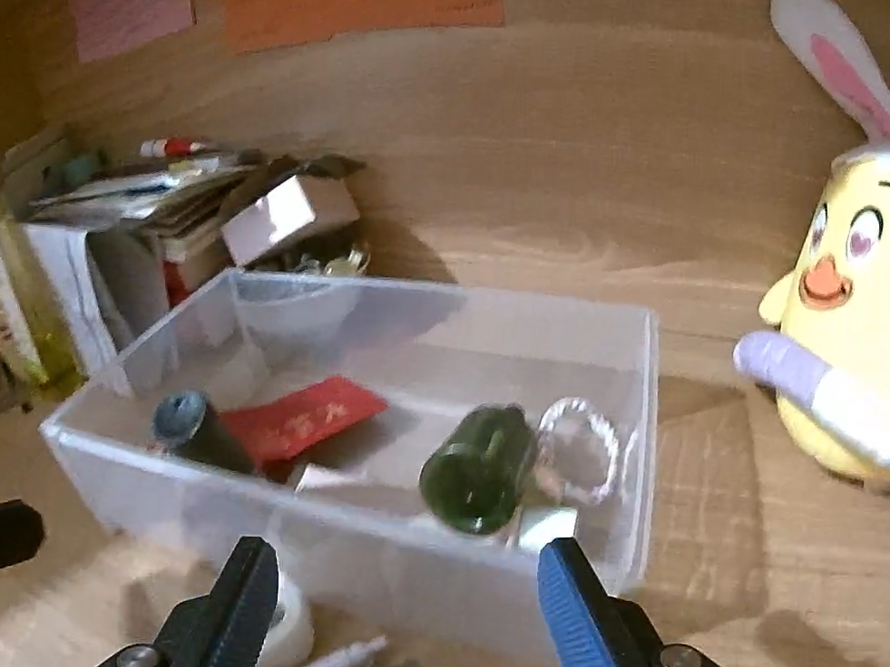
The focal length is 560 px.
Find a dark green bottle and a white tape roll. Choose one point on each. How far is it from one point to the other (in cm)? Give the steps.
Dark green bottle: pixel (471, 483), depth ≈ 21.9 cm
White tape roll: pixel (289, 634), depth ≈ 19.9 cm
Gap across the image ≈ 9.0 cm
Depth gap = 21.9 - 19.9 = 2.0 cm
Distance = sqrt(gap across the image^2 + depth gap^2) = sqrt(9.0^2 + 2.0^2) = 9.2 cm
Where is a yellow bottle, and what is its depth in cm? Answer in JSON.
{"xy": [17, 307], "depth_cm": 33.5}
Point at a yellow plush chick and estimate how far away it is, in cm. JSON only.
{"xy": [859, 286], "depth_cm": 18.5}
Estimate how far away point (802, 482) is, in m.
0.244
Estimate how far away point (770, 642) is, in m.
0.181
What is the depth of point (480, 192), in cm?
36.0
